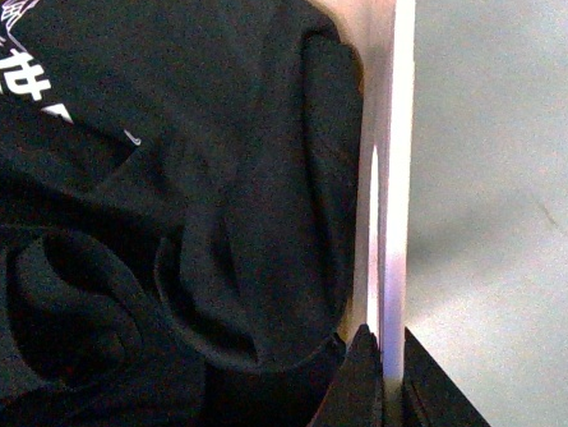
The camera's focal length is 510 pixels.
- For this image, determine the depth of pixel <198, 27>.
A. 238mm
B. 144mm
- A
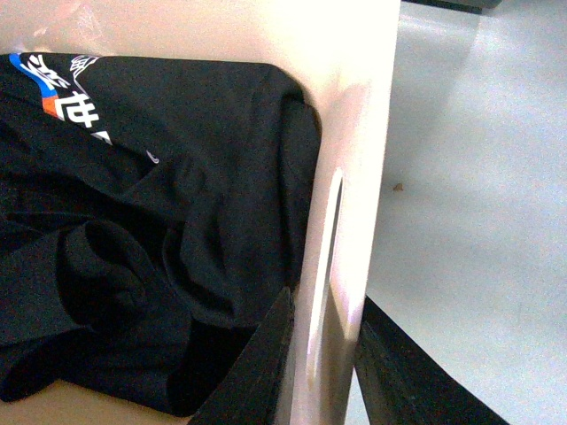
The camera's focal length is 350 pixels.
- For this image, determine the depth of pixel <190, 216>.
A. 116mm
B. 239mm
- B
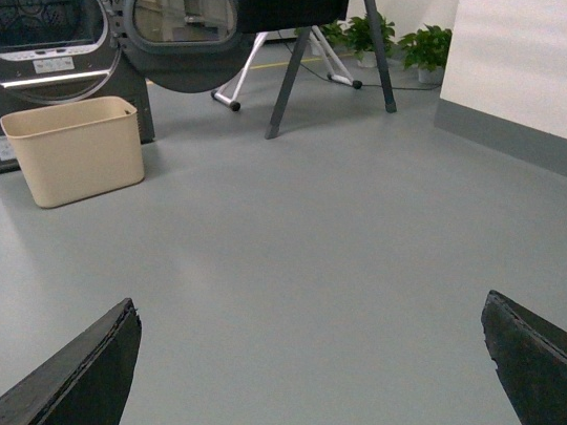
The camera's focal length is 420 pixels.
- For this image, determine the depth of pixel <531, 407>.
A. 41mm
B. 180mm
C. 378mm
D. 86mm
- D
